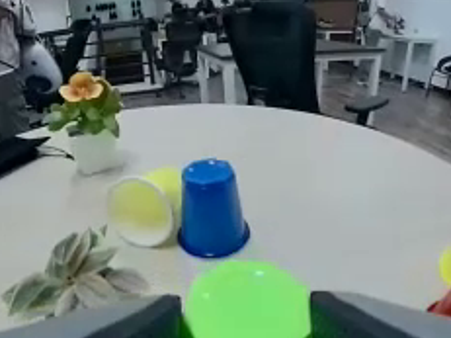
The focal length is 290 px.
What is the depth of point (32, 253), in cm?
26.7
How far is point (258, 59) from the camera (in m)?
1.118
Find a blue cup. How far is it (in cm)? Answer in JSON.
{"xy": [211, 231], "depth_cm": 26.2}
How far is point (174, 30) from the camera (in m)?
3.279
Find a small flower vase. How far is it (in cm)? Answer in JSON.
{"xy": [94, 151], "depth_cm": 39.4}
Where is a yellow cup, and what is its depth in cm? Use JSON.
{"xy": [145, 204], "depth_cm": 27.3}
